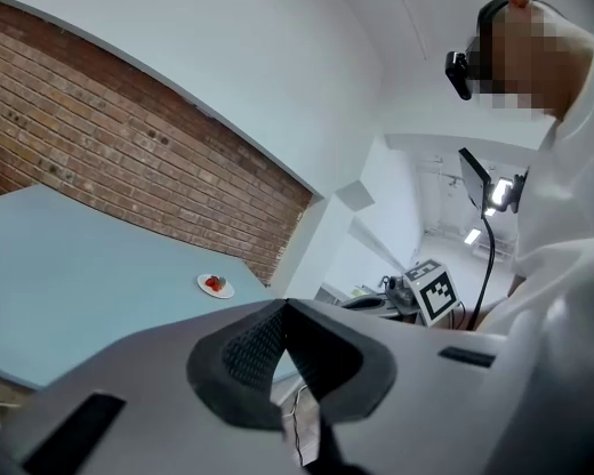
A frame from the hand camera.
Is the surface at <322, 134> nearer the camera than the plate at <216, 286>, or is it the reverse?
Pretty sure it's the plate at <216, 286>.
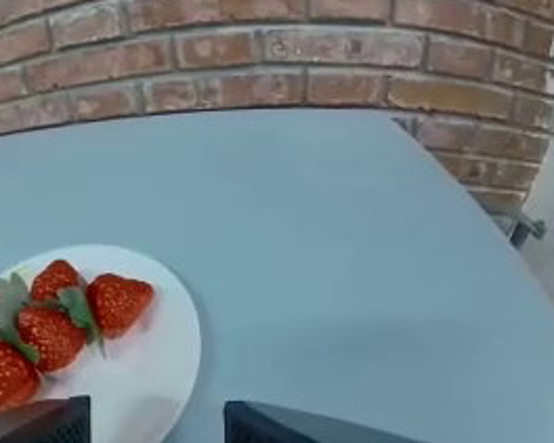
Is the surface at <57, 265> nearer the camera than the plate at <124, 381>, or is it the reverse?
Pretty sure it's the plate at <124, 381>.
